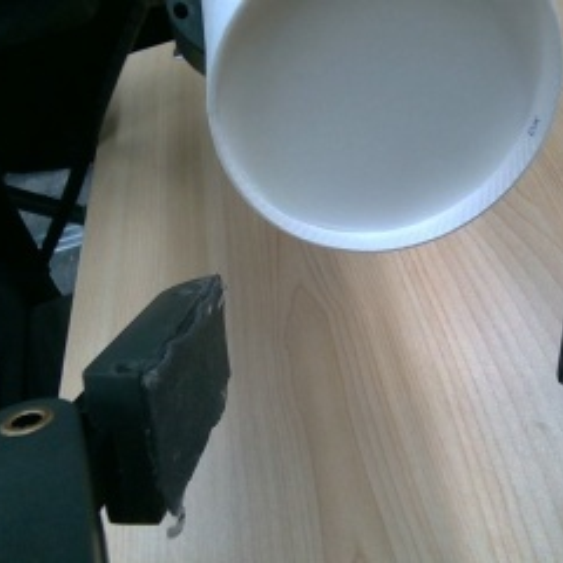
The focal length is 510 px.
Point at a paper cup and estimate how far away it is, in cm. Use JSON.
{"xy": [383, 99], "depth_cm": 8.7}
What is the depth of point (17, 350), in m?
0.297
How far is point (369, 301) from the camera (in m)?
0.248
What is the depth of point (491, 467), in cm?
19.1
